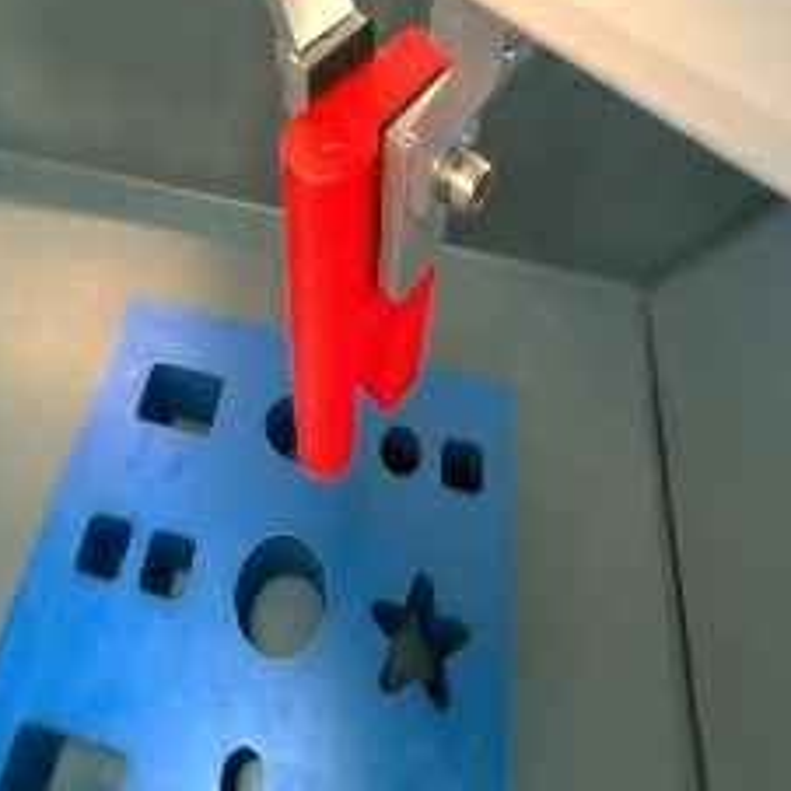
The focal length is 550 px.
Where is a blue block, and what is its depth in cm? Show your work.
Position in the image: (180, 495)
Opposite edges: (36, 546), (509, 546)
Size in pixels = 509 - 36 = 473 px
Real size ≈ 23.0 cm
Depth = focal length · real size / size in pixels = 550 · 23.0 / 473 = 26.7 cm
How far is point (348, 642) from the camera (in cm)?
24.8
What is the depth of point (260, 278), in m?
0.40
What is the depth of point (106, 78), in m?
0.39
